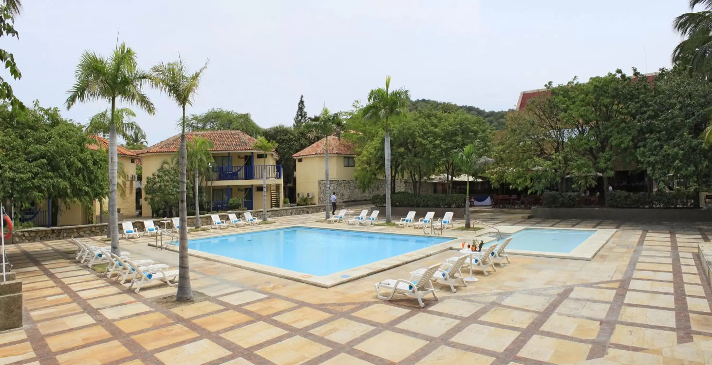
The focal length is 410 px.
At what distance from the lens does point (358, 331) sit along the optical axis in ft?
20.1

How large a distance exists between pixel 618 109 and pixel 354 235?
49.8ft

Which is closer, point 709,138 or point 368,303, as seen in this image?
point 368,303

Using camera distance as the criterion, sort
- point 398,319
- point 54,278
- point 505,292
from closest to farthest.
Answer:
point 398,319 < point 505,292 < point 54,278

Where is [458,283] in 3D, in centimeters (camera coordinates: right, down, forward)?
(225, 222, 891)

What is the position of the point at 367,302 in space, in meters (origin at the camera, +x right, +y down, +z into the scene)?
(0.22, 2.26, 7.66)

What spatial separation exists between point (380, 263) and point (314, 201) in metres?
25.1

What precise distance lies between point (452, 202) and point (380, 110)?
8502 millimetres

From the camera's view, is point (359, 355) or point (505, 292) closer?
point (359, 355)

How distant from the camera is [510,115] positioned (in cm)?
2445

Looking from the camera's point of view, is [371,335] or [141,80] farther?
[141,80]

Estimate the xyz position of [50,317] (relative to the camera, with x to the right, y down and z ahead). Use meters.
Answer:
(-5.31, 2.35, 7.08)

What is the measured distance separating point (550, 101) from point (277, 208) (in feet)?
60.3

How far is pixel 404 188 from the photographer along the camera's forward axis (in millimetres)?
39844

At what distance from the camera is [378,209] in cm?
2784

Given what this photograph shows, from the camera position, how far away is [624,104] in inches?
808

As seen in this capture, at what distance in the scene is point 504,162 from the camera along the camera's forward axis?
24.0 metres

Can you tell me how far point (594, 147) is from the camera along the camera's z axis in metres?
21.4

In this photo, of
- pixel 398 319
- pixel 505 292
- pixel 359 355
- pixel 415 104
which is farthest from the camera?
pixel 415 104

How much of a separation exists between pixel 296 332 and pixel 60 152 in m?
10.8

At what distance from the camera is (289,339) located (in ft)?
19.2

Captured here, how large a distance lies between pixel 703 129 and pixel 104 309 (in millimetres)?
22998

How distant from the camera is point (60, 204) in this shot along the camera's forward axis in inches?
947
